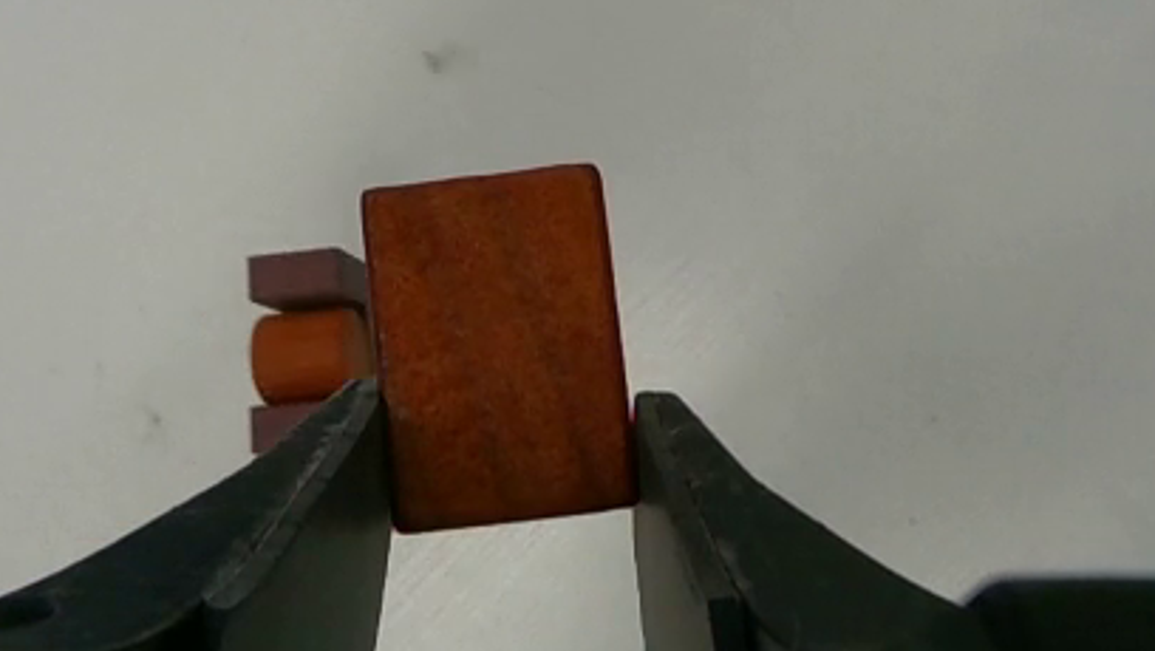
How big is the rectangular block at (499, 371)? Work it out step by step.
Actual size: about 4.3 cm
Opposite edges: (477, 175), (516, 518)
Apparent size = sqrt((516 - 477)^2 + (518 - 175)^2) = 345 px
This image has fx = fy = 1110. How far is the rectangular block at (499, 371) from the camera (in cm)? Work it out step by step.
Distance from the camera = focal length * actual size / apparent size = 1110 * 4.3 / 345 = 13.8 cm
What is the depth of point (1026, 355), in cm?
42.4
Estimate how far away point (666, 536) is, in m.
0.106
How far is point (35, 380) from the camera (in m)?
0.470
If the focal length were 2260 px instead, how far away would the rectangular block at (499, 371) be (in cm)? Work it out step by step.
Distance from the camera = focal length * actual size / apparent size = 2260 * 4.3 / 345 = 28.2 cm
